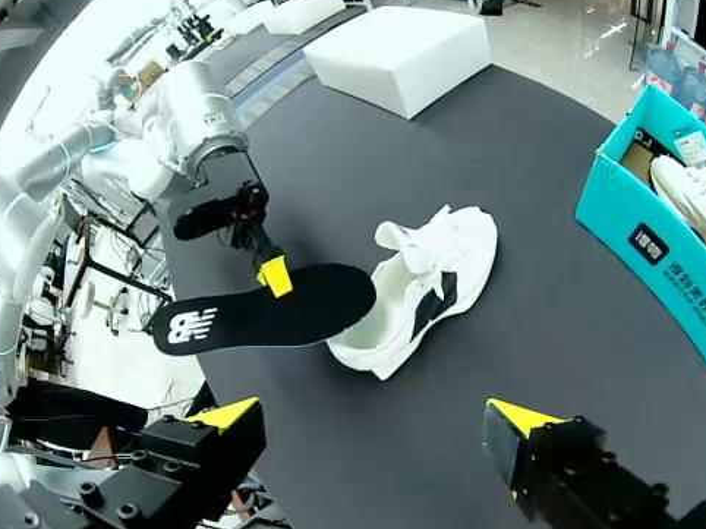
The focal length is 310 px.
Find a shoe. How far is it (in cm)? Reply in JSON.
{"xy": [432, 280], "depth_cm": 36.5}
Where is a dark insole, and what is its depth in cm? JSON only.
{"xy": [334, 295], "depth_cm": 34.7}
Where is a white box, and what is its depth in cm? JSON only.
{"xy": [397, 57], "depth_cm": 46.6}
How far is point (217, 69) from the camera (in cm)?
126.6
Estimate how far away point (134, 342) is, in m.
1.872
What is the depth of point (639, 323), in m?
0.330
